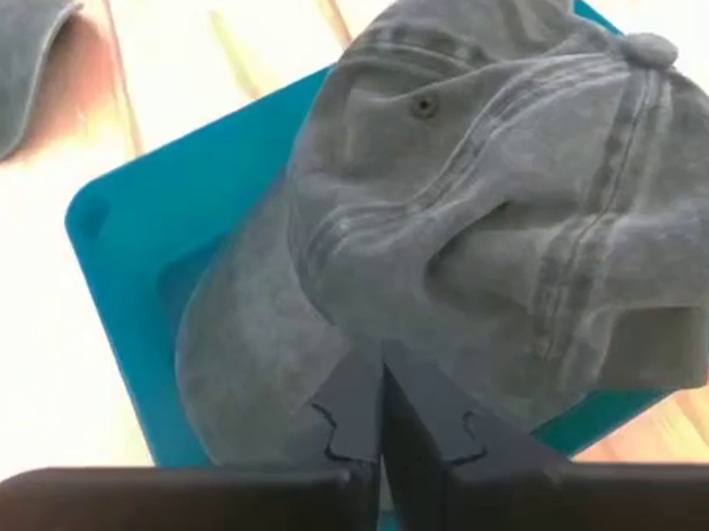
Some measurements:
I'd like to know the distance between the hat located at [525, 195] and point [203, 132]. about 5.7 inches
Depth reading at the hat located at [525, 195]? about 5.3 inches
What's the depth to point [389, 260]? about 5.5 inches
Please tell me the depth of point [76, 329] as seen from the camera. about 10.0 inches
